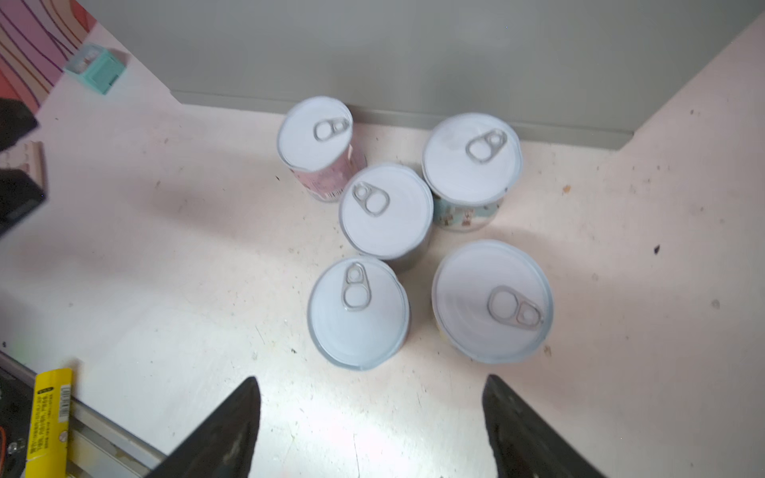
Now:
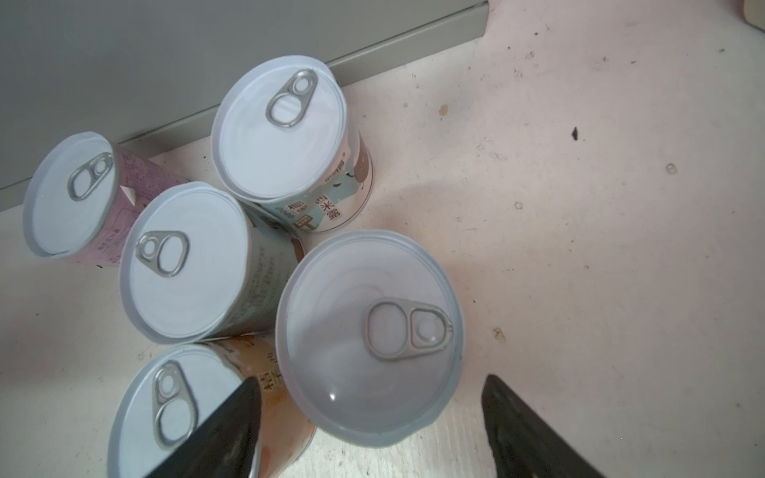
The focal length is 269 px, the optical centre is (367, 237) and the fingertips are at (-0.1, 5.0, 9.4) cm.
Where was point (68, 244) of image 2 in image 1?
[303, 164]
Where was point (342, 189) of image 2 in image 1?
[486, 212]
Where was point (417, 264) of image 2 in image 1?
[534, 278]
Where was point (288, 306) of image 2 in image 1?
[446, 264]
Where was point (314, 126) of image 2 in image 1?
[494, 168]
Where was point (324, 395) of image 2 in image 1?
[452, 320]
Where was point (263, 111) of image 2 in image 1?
[464, 144]
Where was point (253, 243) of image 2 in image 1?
[431, 220]
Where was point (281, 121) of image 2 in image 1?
[474, 155]
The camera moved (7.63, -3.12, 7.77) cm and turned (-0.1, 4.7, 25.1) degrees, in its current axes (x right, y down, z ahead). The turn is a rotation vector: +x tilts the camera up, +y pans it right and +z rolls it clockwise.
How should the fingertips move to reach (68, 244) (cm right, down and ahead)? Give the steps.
In image 1: (303, 164)
Lens distortion: small
Corrected for the turn = (303, 164) rotated by (0.1, -4.7, -25.1) degrees = (254, 201)
Shift in x = 254 − 68 = 186 px
Pixels from centre = 254 − 367 = -113 px
Depth = (focal length × move right − pixels from centre × move ahead) / shift = (269 × 7.63 − (-113) × 7.77) / 186 = (2052.47 − (-878.01)) / 186 = 2930.48 / 186 = 15.8 cm
Right of the camera = (x − centre x) × depth / focal length = (68 − 367) × 15.8 / 269 = -17.6 cm
Down from the camera = (y − centre y) × depth / focal length = (244 − 237) × 15.8 / 269 = 0.4 cm
Offset = (right, down, depth) − fingertips = (-17.6, 0.4, 15.8) − (-0.1, 5.0, 9.4) = (-17.5, -4.6, 6.4) cm
Between the fingers? no
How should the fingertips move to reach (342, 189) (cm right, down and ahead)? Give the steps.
In image 1: (486, 212)
Lens distortion: small
Corrected for the turn = (486, 212) rotated by (0.1, -4.7, -25.1) degrees = (440, 170)
Shift in x = 440 − 342 = 98 px
Pixels from centre = 440 − 367 = 73 px
Depth = (focal length × move right − pixels from centre × move ahead) / shift = (269 × 7.63 − 73 × 7.77) / 98 = (2052.47 − 567.21) / 98 = 1485.26 / 98 = 15.2 cm
Right of the camera ≈ -1.4 cm
Down from the camera ≈ -2.5 cm
Offset = (right, down, depth) − fingertips = (-1.4, -2.5, 15.2) − (-0.1, 5.0, 9.4) = (-1.3, -7.5, 5.8) cm
Between the fingers? no
